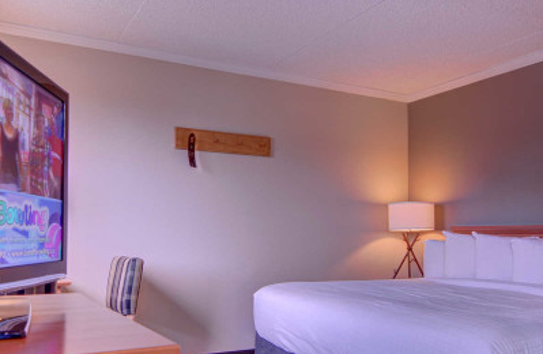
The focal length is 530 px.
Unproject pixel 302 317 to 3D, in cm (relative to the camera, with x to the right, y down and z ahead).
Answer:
(19, 84, 309)

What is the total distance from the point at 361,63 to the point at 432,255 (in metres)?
1.86

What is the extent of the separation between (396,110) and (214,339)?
3.09 meters

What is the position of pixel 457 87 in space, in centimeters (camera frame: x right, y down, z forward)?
(184, -87, 519)

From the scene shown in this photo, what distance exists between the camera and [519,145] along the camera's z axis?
4.51 meters

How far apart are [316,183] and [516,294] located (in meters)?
2.35

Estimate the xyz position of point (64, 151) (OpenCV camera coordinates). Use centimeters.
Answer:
(-63, -7, 166)

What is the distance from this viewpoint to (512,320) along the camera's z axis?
7.16ft

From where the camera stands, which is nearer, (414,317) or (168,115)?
(414,317)

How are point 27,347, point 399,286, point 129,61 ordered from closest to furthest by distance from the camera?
point 27,347
point 399,286
point 129,61

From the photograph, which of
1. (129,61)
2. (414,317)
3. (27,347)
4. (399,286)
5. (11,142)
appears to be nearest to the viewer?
(27,347)

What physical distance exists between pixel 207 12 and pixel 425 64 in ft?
6.74

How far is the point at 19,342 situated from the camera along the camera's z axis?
1.03 m

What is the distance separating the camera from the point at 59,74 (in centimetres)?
419

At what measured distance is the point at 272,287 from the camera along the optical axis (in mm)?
3685

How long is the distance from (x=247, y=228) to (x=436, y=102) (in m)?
2.38

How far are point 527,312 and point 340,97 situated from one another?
3378 mm

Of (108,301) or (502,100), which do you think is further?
(502,100)

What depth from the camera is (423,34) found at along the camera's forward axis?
404 centimetres

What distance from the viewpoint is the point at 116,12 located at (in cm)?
380

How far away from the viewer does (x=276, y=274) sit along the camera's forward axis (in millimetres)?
4903

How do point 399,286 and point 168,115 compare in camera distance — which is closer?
point 399,286

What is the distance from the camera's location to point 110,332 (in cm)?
112
